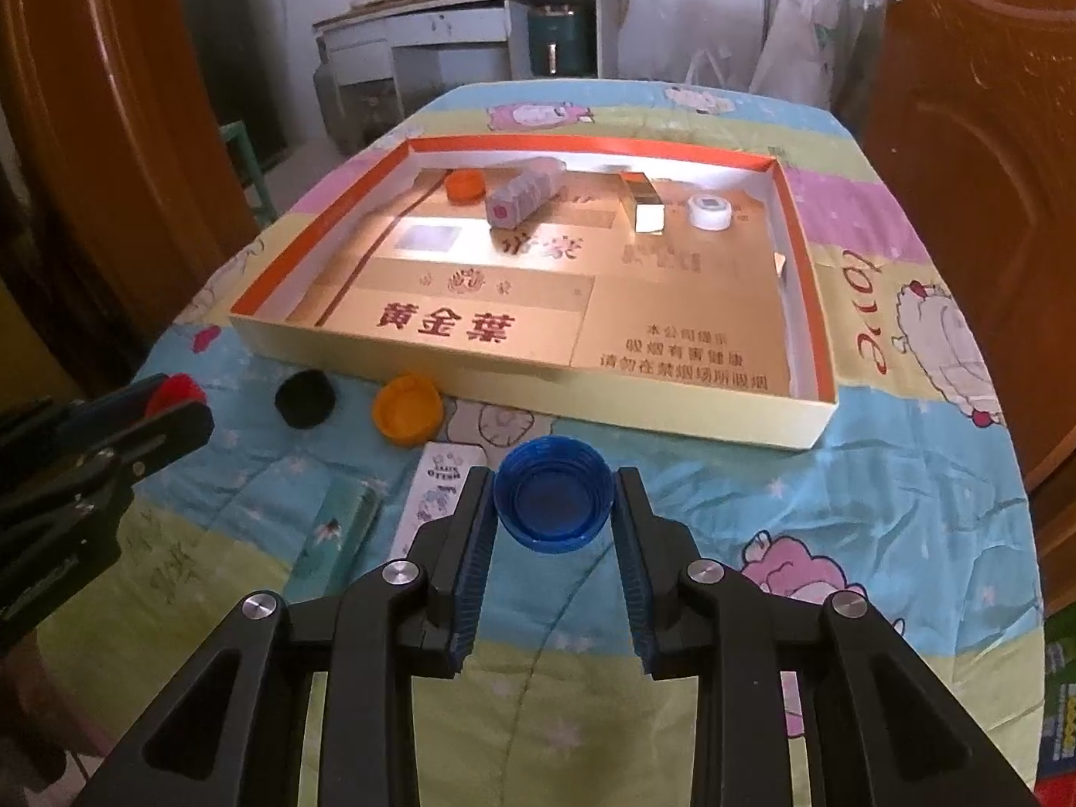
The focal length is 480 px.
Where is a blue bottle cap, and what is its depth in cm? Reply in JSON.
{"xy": [553, 505], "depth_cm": 11.8}
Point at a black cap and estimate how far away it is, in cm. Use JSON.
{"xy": [304, 398], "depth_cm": 20.6}
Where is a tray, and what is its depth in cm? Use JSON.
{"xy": [534, 391], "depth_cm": 19.3}
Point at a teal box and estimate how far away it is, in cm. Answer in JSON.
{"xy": [337, 536], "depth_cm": 15.8}
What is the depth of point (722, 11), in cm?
150.0
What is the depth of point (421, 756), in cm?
11.0
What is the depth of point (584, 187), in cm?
33.6
